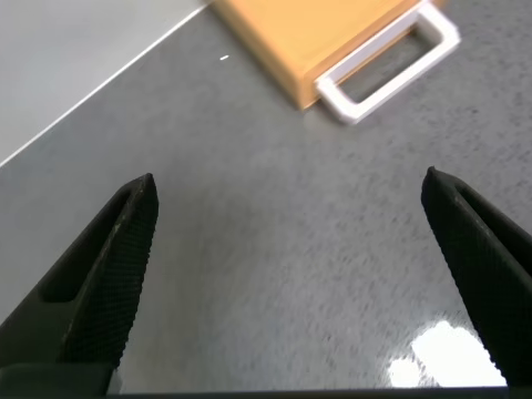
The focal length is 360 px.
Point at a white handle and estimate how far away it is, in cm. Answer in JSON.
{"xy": [441, 29], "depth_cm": 36.6}
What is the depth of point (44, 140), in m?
0.48
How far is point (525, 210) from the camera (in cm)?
35.6
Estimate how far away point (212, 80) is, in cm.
45.2
